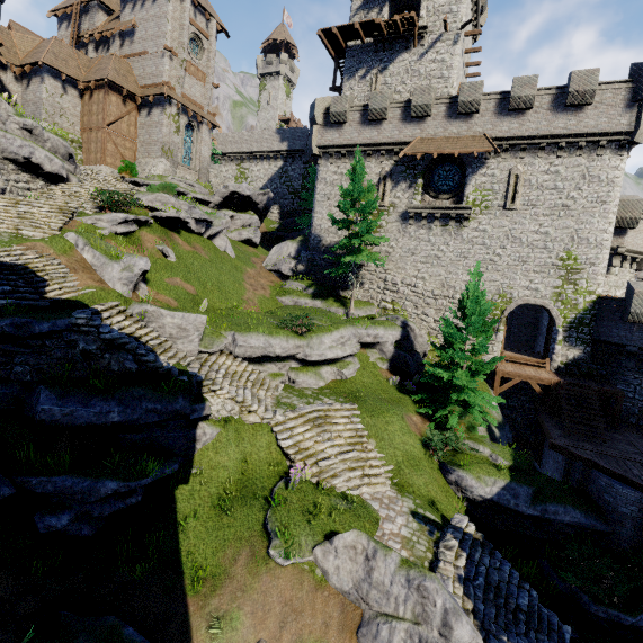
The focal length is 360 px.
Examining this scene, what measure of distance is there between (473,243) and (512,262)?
2724mm

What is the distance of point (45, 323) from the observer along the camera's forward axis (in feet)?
33.3

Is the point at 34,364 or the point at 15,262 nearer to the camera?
the point at 34,364

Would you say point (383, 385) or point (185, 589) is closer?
point (185, 589)

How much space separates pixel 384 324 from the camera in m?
21.2

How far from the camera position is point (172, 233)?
22.1 meters

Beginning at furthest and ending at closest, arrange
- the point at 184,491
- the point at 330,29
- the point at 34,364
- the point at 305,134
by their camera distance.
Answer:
the point at 305,134, the point at 330,29, the point at 184,491, the point at 34,364

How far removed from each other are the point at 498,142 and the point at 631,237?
1146cm

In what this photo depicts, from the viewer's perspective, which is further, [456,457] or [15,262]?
[456,457]

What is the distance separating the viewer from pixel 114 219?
17867 mm

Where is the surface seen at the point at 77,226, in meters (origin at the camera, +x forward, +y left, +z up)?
(16.76, 11.63, 4.51)

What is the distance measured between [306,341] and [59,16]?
41.3 meters

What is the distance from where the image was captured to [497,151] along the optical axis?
22062mm

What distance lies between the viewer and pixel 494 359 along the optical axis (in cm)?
1691

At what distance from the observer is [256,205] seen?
35035 millimetres

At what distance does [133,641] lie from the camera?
24.3 feet

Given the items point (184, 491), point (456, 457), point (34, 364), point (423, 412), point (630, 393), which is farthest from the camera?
point (630, 393)

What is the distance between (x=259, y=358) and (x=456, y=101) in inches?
826

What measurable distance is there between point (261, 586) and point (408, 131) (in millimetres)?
26455

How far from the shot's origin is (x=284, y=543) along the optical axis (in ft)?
33.5

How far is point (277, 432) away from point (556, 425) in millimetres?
15086

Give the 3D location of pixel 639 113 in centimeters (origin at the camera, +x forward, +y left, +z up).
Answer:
(2003, -1764, 1160)

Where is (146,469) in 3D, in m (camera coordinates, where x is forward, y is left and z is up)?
(10.19, 4.92, -4.14)
